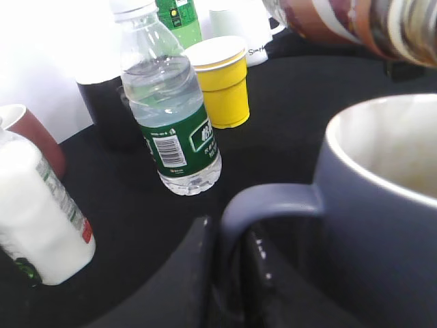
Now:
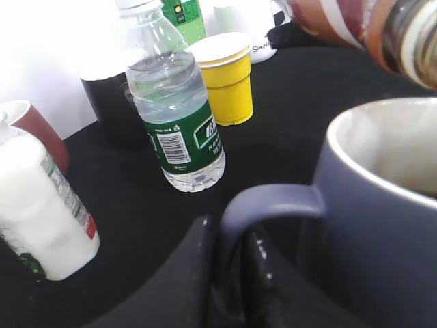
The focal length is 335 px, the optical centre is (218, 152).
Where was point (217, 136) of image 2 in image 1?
[213, 139]
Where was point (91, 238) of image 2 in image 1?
[87, 242]
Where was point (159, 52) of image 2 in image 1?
[154, 56]
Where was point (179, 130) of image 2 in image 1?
[175, 133]
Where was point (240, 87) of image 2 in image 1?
[236, 90]
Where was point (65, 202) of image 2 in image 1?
[60, 206]
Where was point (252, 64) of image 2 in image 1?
[248, 67]
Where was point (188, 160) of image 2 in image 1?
[184, 163]
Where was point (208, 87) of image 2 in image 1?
[204, 91]
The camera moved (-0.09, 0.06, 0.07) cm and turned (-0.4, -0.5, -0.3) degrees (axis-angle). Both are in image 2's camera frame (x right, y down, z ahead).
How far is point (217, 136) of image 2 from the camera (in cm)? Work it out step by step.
Same point in image 1: (213, 139)
Lens distortion: small
With the camera's turn undone = (213, 139) rotated by (0.4, 0.5, 0.3) degrees = (216, 137)
Shift in x = 216 - 217 = -1 px, too small to triangulate
Depth: about 29.5 cm
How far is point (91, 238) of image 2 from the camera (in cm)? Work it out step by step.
Same point in image 1: (87, 242)
Lens distortion: small
With the camera's turn undone = (87, 242) rotated by (0.4, 0.5, 0.3) degrees = (90, 239)
Shift in x = 90 - 91 = -1 px, too small to triangulate
Depth: about 26.3 cm
